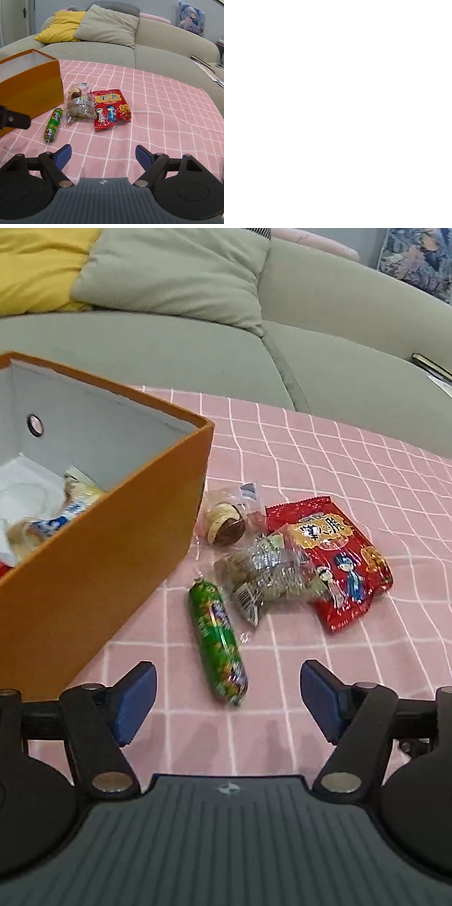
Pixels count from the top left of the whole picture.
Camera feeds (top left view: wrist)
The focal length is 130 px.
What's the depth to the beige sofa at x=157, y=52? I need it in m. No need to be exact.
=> 0.80 m
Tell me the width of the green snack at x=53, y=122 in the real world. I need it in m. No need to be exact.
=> 0.02 m
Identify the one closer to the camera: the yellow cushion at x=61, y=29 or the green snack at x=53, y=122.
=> the green snack
